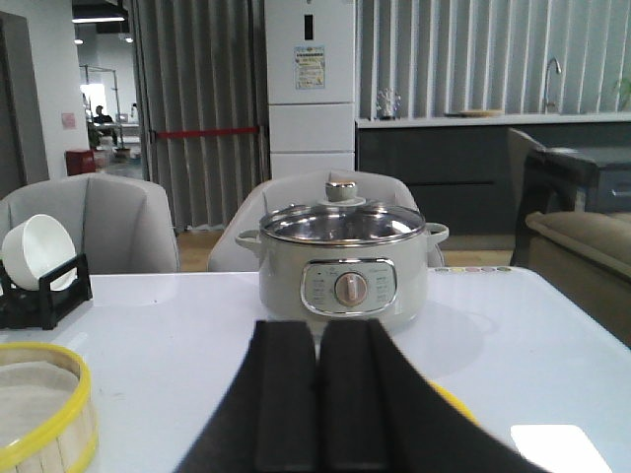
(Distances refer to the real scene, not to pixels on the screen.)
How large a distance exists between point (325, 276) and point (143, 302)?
1.188 ft

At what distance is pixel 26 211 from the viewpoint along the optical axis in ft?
3.52

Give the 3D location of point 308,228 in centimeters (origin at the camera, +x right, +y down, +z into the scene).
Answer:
(-0.6, 0.4, 66.4)

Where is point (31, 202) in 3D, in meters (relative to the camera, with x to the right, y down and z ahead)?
(-0.618, -0.050, 1.077)

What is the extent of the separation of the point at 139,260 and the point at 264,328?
0.98 metres

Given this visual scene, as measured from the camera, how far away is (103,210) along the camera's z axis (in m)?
1.09

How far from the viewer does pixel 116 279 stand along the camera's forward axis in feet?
3.01

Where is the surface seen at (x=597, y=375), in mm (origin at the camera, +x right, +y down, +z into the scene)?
(328, 173, 562)

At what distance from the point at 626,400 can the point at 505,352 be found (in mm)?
137

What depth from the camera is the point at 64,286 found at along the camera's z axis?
75.3 cm

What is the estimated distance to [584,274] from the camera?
1409mm

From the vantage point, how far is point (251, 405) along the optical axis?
82 millimetres

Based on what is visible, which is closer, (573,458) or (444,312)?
(573,458)

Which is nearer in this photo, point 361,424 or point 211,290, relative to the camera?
point 361,424

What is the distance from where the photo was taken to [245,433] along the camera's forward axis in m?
0.07

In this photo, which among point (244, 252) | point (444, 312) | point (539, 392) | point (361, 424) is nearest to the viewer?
point (361, 424)

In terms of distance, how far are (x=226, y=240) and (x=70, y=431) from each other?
24.52 inches

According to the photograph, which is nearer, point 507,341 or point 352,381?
point 352,381

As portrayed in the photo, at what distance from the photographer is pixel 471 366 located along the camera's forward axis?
588 mm

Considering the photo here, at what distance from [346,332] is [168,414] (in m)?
0.47

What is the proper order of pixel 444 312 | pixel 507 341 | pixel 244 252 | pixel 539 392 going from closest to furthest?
pixel 539 392 < pixel 507 341 < pixel 444 312 < pixel 244 252

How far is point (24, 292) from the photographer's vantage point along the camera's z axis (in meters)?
0.72

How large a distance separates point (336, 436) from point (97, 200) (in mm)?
1133
